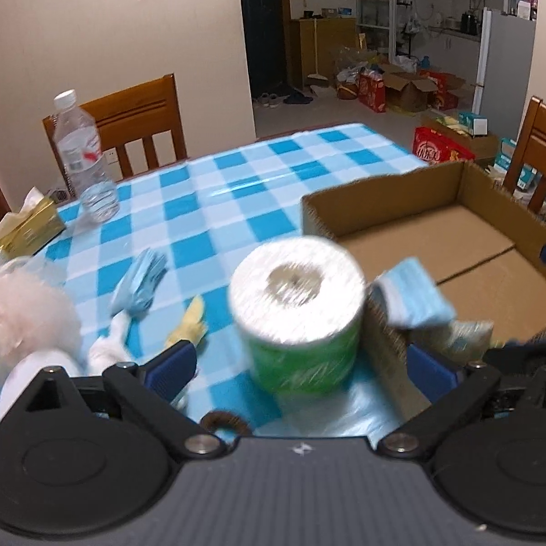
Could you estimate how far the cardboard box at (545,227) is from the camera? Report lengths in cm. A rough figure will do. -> 32 cm from the camera.
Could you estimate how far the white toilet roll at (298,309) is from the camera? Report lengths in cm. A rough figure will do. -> 23 cm from the camera.
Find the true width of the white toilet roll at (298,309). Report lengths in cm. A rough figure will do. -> That'd be about 9 cm.
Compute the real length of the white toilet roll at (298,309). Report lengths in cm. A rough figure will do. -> 13 cm end to end.
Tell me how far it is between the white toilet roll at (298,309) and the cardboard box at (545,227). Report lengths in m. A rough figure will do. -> roughly 0.31 m
